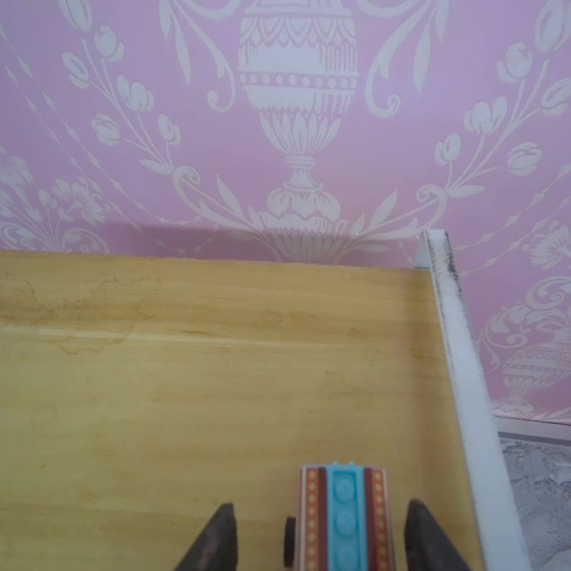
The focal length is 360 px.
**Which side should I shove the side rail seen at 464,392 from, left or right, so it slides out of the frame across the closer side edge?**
Left.

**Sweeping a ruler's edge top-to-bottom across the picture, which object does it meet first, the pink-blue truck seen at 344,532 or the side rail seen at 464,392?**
The side rail.

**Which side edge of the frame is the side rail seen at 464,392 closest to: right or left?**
Right.

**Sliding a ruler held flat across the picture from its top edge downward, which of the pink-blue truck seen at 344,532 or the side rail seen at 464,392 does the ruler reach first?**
The side rail.

